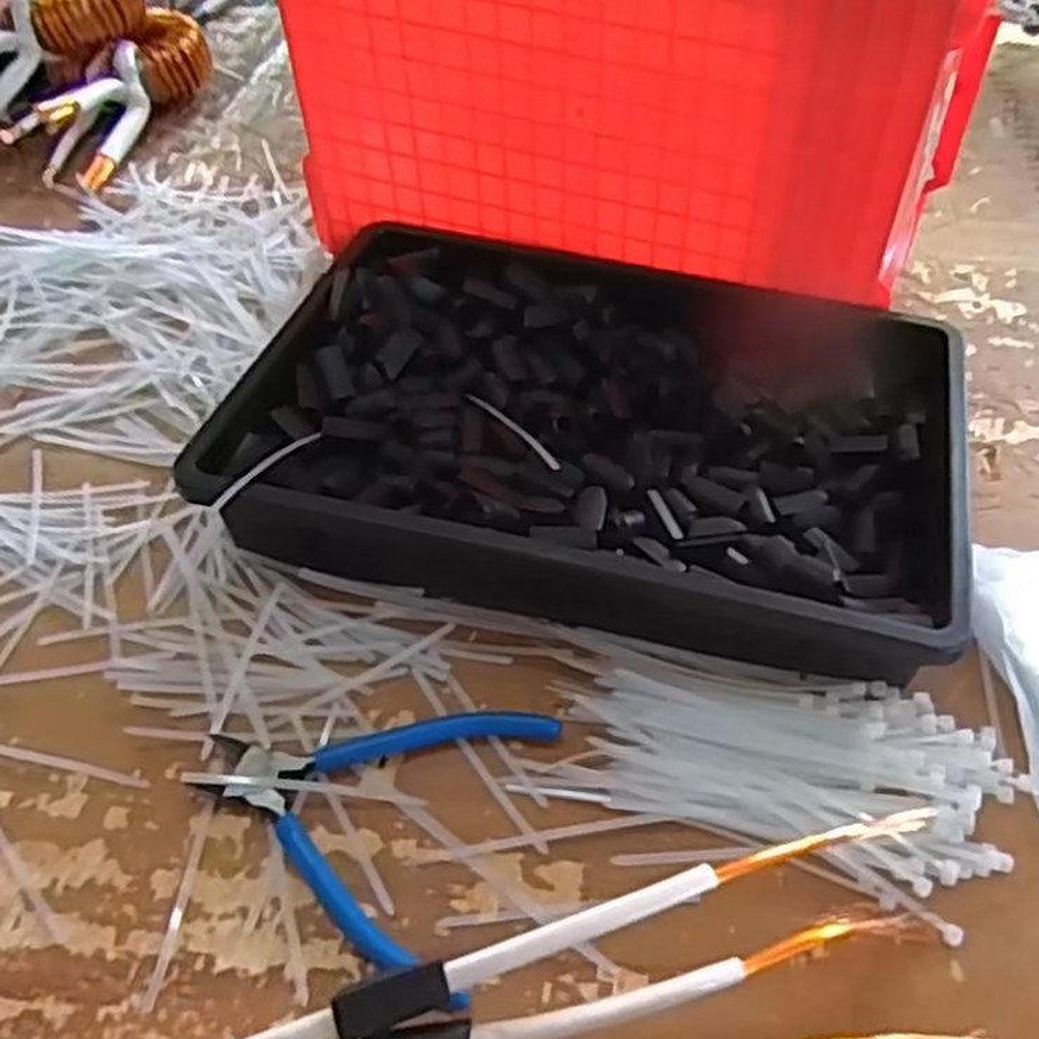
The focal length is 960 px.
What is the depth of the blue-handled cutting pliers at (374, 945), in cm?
39.6
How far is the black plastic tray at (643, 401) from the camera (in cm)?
53.0
